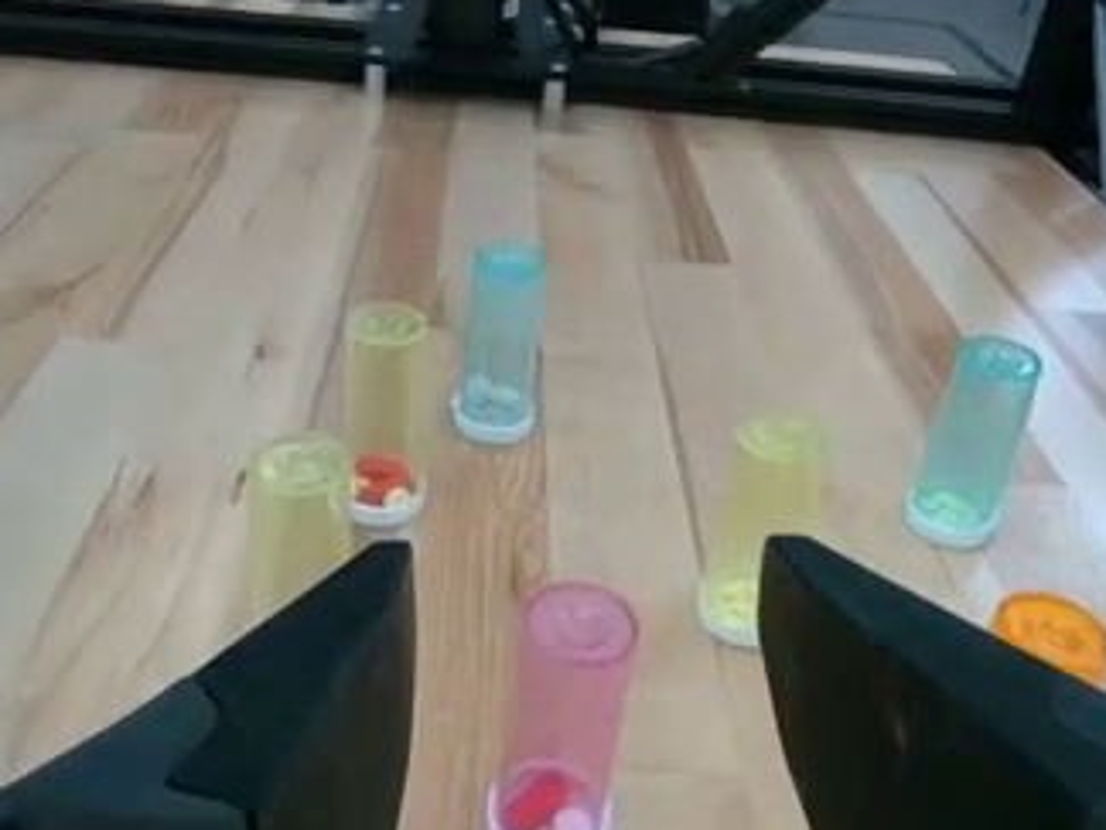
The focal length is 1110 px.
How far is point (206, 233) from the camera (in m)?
0.48
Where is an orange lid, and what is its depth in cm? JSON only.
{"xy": [1042, 623], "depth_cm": 22.0}
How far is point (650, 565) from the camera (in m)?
0.32
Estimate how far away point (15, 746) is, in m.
0.24
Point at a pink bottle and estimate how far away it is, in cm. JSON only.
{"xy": [547, 800], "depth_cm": 22.8}
